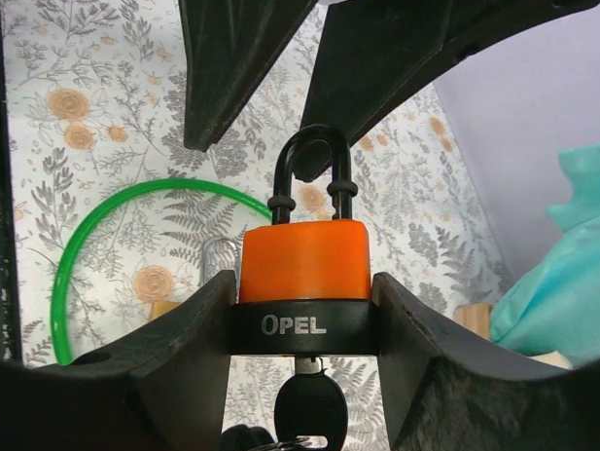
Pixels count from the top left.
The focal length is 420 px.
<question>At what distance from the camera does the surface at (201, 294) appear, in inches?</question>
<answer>About 4.6 inches</answer>
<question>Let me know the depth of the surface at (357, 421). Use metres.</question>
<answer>About 0.478 metres</answer>
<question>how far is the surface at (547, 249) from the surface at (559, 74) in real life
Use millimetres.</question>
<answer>About 282 millimetres</answer>
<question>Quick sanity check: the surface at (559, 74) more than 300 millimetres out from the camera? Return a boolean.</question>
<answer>True</answer>
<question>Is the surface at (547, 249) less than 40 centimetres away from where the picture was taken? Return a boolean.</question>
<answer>False</answer>
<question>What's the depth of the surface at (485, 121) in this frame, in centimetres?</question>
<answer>About 76.9 centimetres</answer>
